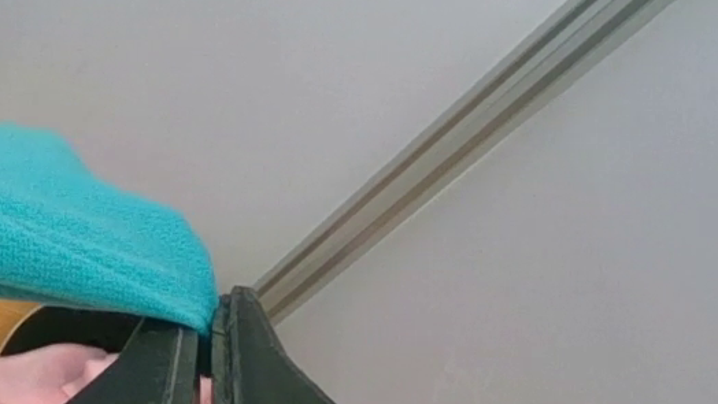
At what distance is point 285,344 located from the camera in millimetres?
766

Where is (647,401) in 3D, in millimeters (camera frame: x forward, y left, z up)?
(476, -142, -101)

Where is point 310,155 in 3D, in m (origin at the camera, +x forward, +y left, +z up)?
(0.666, 0.039, 0.035)

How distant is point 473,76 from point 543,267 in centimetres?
14.2

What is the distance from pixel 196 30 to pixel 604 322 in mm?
299

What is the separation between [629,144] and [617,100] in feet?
0.111

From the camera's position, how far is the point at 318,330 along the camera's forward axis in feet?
2.405

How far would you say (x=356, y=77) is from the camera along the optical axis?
60.9cm

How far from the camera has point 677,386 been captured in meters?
0.466

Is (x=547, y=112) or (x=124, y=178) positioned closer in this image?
(x=547, y=112)

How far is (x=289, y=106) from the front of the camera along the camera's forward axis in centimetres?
62.4

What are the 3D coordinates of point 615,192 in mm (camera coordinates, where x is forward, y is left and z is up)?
(539, -143, 5)

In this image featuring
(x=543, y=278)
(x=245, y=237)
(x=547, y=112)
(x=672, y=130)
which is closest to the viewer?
(x=672, y=130)

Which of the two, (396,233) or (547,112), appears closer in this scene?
(547,112)

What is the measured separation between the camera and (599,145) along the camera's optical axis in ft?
1.840

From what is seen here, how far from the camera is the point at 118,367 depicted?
0.101 metres

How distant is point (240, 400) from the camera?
0.093m

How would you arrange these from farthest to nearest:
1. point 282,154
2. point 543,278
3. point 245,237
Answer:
point 245,237 > point 282,154 > point 543,278

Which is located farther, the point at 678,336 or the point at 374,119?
the point at 374,119

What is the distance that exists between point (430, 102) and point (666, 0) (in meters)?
0.160

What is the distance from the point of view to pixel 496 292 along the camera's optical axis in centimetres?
58.5

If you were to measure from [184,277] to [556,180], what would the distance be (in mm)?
474
